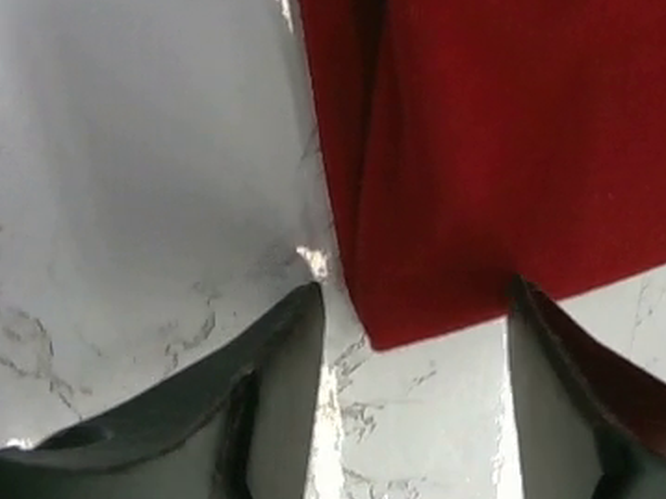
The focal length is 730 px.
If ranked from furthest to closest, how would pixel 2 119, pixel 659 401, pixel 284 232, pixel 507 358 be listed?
pixel 507 358, pixel 284 232, pixel 2 119, pixel 659 401

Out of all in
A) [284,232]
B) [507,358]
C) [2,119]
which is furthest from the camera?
[507,358]

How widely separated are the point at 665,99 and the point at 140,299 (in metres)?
0.115

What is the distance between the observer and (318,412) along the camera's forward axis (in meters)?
0.169

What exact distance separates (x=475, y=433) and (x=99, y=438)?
0.131 m

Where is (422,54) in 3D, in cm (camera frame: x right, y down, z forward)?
(1.6, -3.4, 12.4)

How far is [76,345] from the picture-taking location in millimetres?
143

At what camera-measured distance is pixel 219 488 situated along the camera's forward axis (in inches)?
3.42

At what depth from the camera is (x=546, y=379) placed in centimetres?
11.1

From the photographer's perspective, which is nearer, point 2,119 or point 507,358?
point 2,119

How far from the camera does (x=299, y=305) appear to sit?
0.135 meters

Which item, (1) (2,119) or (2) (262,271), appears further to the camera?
(2) (262,271)

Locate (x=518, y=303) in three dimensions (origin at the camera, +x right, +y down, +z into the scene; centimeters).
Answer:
(3.8, 1.1, 14.5)

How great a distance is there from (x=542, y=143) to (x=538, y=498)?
6.7cm

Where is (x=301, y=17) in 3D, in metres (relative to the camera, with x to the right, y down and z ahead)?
(-0.005, -0.040, 0.124)

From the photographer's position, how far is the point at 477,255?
151mm

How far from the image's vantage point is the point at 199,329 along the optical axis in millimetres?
149

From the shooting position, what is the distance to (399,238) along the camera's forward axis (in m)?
0.145

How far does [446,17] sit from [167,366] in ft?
0.284

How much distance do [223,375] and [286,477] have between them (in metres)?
0.036

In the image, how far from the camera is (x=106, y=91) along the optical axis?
4.83 inches

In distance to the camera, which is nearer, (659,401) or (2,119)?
(659,401)

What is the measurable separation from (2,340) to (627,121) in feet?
0.423
